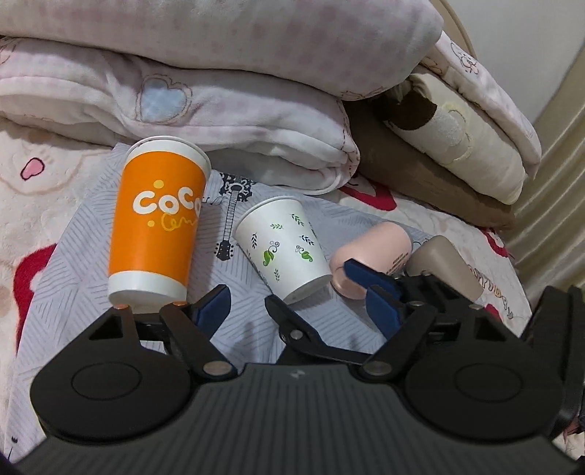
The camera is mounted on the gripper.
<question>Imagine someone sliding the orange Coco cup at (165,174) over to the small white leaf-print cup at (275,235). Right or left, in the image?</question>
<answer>Right.</answer>
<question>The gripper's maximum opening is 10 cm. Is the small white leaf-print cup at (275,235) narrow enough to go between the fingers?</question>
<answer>Yes.</answer>
